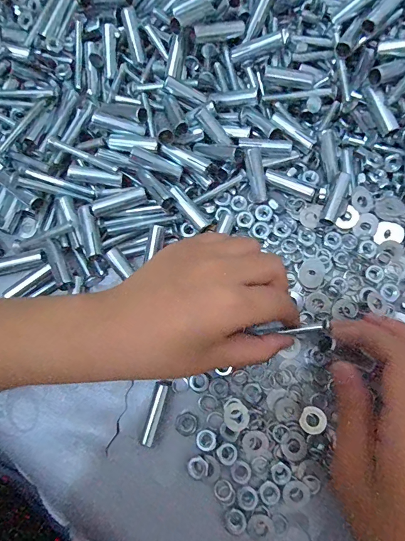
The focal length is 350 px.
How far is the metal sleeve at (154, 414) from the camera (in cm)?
23.0
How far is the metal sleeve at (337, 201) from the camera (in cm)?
25.4
